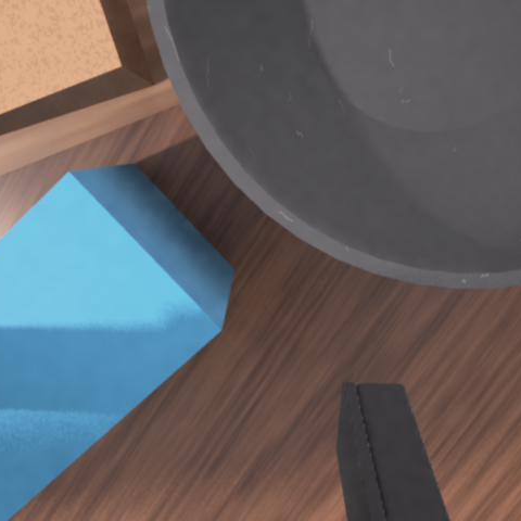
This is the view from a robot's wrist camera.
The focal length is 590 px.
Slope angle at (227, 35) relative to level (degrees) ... 47 deg
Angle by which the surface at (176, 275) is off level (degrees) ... 89 deg
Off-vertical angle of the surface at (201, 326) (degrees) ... 90 deg
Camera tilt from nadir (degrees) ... 11 deg
